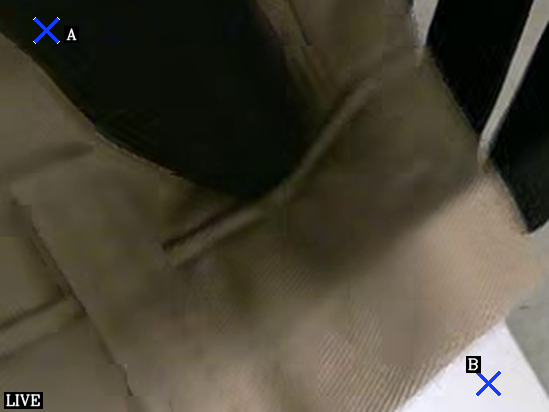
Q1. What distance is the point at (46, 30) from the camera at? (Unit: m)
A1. around 0.071m

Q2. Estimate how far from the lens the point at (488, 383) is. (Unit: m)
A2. around 0.455m

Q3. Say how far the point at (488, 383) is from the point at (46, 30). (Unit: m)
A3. around 0.429m

